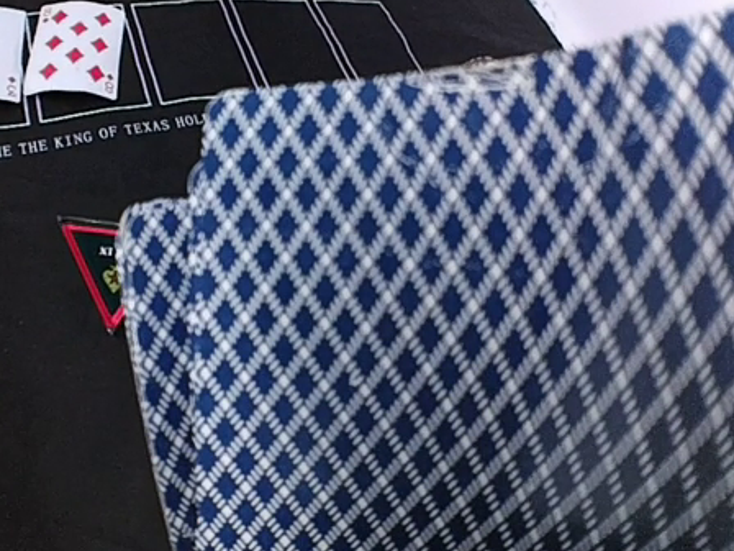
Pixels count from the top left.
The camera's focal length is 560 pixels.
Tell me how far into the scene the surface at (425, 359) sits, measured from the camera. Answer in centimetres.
4.9 centimeters.
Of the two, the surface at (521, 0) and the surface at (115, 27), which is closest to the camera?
The surface at (115, 27).
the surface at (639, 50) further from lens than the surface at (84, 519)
No.
